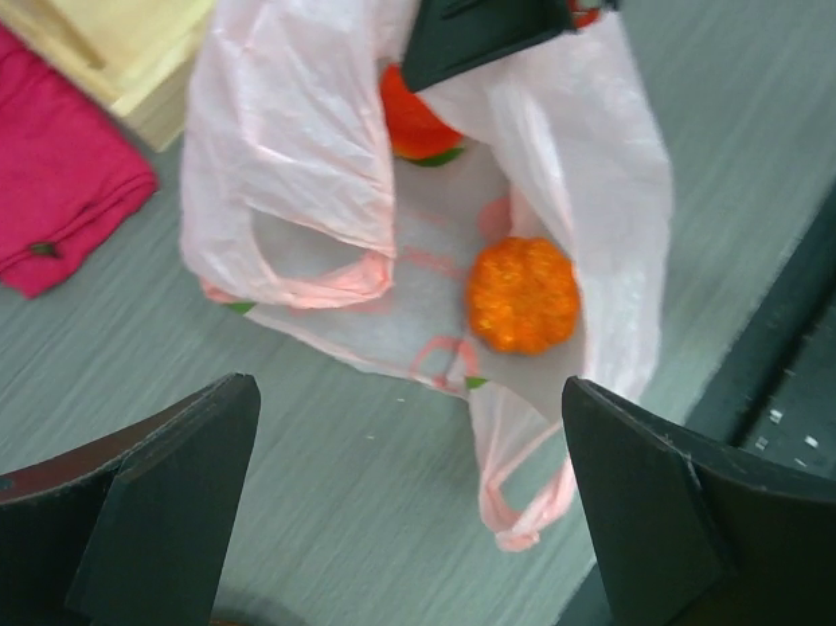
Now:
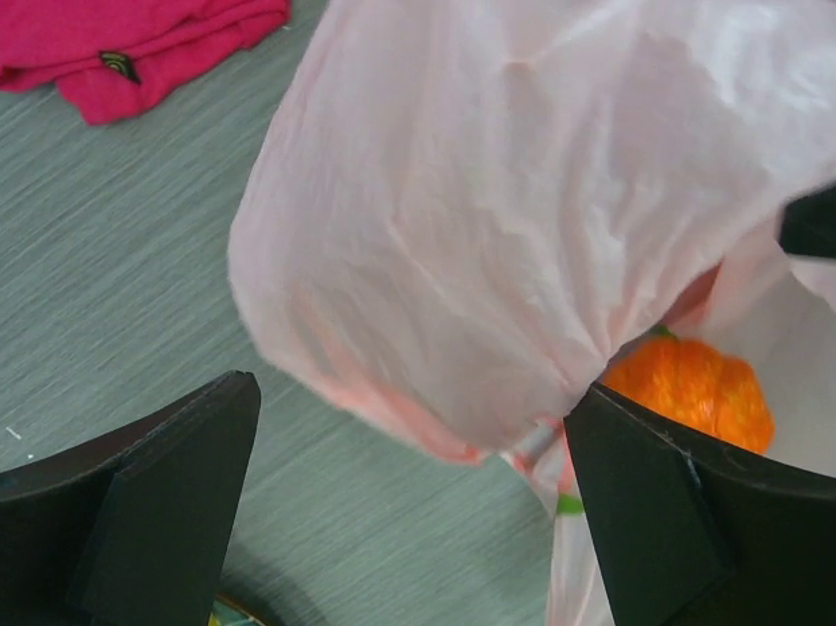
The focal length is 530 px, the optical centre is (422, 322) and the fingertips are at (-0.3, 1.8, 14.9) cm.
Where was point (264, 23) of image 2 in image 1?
[141, 193]
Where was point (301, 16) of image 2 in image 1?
[167, 181]
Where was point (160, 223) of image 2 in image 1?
[94, 351]
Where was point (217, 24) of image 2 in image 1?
[108, 203]
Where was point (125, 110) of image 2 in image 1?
[54, 280]
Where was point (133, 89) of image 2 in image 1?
[57, 263]
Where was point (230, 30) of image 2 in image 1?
[118, 204]
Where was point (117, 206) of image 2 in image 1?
[59, 350]
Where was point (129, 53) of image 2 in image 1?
[50, 240]
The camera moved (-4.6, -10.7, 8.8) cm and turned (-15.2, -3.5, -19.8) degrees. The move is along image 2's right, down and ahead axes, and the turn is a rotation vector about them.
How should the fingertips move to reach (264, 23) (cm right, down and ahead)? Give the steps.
Same point in image 1: (141, 193)
Lens distortion: small
Corrected for the turn = (141, 193) rotated by (15.2, 3.5, 19.8) degrees = (238, -58)
Disparity in y = -58 - 23 = -81 px
Pixels from centre = -58 - 322 = -380 px
Depth = (focal length * move down - pixels from centre * move ahead) / disparity = (530 * (-10.7) - (-380) * 8.8) / (-81) = (-5671 - (-3344)) / (-81) = -2327 / (-81) = 28.7 cm
Right of the camera ~ -8.7 cm
Down from the camera ~ -16.4 cm
From the fingertips = (right, down, depth) - fingertips = (-8.7, -16.4, 28.7) - (-0.3, 1.8, 14.9) = (-8.4, -18.2, 13.8) cm
Between the fingers? no
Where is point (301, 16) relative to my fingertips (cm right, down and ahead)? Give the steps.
Same point in image 1: (167, 181)
Lens distortion: small
Corrected for the turn = (167, 181) rotated by (15.2, 3.5, 19.8) degrees = (268, -63)
Disparity in y = -63 - 16 = -79 px
Pixels from centre = -63 - 322 = -385 px
Depth = (focal length * move down - pixels from centre * move ahead) / disparity = (530 * (-10.7) - (-385) * 8.8) / (-79) = (-5671 - (-3388)) / (-79) = -2283 / (-79) = 28.9 cm
Right of the camera ~ -6.6 cm
Down from the camera ~ -16.9 cm
From the fingertips = (right, down, depth) - fingertips = (-6.6, -16.9, 28.9) - (-0.3, 1.8, 14.9) = (-6.3, -18.7, 14.0) cm
Between the fingers? no
